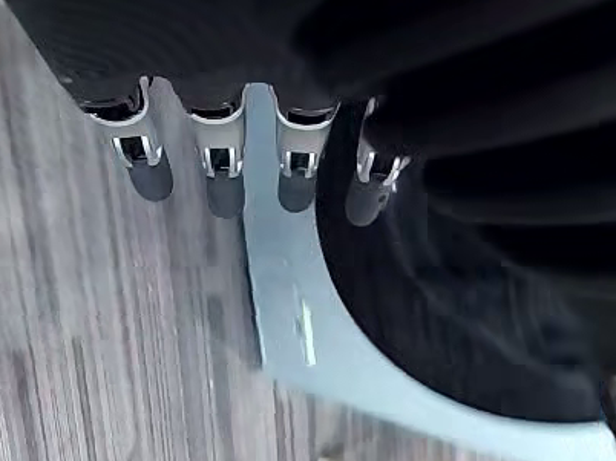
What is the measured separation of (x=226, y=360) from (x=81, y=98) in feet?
2.391

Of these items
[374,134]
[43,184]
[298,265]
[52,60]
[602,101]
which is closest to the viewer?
[602,101]

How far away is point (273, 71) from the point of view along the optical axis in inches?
3.60

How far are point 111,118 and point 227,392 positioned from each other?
741mm

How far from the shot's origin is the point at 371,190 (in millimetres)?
182

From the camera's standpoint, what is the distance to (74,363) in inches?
24.48

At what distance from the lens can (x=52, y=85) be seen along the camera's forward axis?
0.584 m

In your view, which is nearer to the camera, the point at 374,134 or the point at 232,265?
the point at 374,134

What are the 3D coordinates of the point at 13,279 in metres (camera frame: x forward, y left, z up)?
(0.568, 0.357, -0.060)

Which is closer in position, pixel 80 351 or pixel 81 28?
pixel 81 28

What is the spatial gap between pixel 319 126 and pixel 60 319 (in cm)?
59.0

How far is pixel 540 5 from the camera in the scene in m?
0.047

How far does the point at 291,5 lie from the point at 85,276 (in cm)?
63.6

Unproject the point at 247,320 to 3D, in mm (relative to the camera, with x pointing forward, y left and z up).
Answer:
(813, 107, -161)

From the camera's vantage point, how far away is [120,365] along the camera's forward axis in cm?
66.4

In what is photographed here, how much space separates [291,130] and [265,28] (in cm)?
6.2

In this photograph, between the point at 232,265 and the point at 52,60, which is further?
the point at 232,265

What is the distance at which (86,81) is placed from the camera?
0.102 metres

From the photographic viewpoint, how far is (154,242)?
0.684 m

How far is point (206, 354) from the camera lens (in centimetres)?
76.0

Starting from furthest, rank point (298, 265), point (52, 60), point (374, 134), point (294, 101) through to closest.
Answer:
point (298, 265) → point (294, 101) → point (52, 60) → point (374, 134)

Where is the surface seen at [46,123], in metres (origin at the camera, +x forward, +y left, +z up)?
(0.581, 0.317, 0.129)
